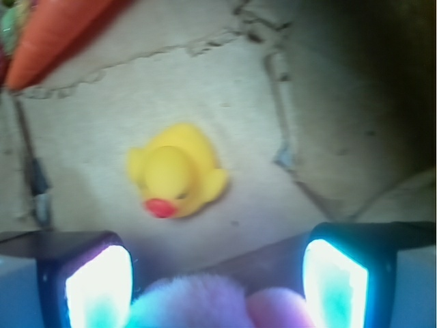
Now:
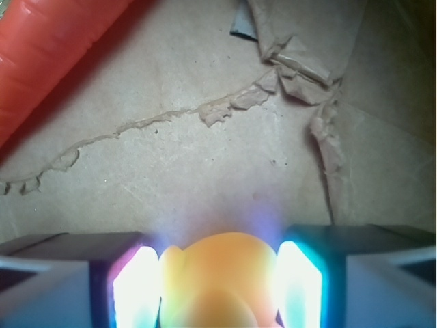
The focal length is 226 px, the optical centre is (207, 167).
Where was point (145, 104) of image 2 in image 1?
[150, 40]
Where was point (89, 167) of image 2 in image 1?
[109, 82]
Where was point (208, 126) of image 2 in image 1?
[192, 56]
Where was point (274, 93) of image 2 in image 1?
[241, 34]
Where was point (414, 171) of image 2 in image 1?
[345, 90]
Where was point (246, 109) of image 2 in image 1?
[219, 45]
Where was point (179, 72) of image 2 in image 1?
[174, 19]
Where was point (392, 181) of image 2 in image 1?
[326, 96]
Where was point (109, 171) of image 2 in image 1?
[123, 84]
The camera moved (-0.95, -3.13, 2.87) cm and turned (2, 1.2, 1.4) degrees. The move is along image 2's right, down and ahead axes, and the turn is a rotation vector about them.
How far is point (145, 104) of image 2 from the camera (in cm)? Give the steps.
Match in image 1: (150, 40)
Lens distortion: small
With the camera's turn undone = (150, 40) rotated by (-2, -1.2, -1.4) degrees = (143, 51)
Shift in y = 51 − 104 = -53 px
Pixels from centre = 51 − 167 = -116 px
Depth = (focal length × move down − pixels from centre × move ahead) ÷ shift = (226 × (-3.13) − (-116) × 2.87) ÷ (-53) = (-707.38 − (-332.92)) ÷ (-53) = -374.46 ÷ (-53) = 7.1 cm
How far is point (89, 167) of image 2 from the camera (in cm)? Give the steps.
Match in image 1: (109, 82)
Lens distortion: small
With the camera's turn undone = (109, 82) rotated by (-2, -1.2, -1.4) degrees = (103, 93)
Shift in y = 93 − 167 = -74 px
Pixels from centre = 93 − 167 = -74 px
Depth = (focal length × move down − pixels from centre × move ahead) ÷ shift = (226 × (-3.13) − (-74) × 2.87) ÷ (-74) = (-707.38 − (-212.38)) ÷ (-74) = -495 ÷ (-74) = 6.7 cm
